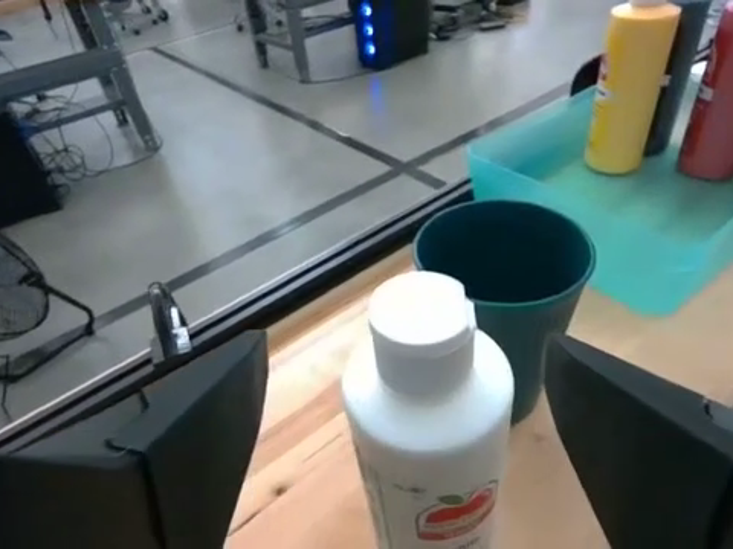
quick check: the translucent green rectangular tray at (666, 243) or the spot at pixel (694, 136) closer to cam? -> translucent green rectangular tray at (666, 243)
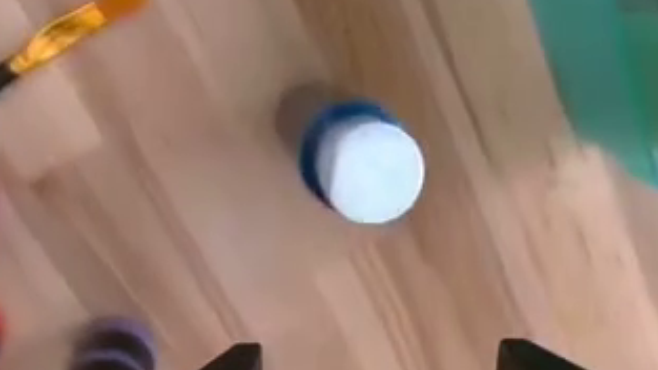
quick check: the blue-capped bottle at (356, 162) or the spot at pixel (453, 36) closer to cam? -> blue-capped bottle at (356, 162)
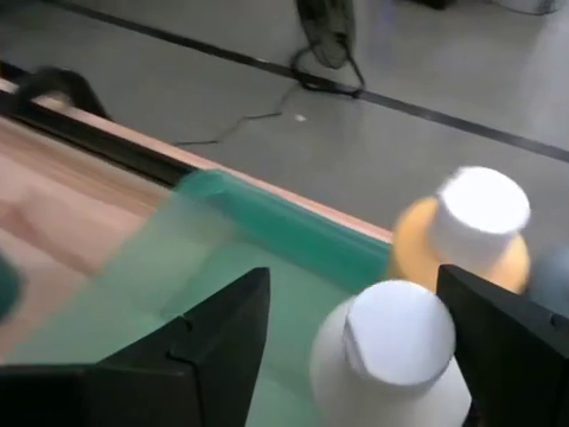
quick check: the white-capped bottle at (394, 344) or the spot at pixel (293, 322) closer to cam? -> white-capped bottle at (394, 344)
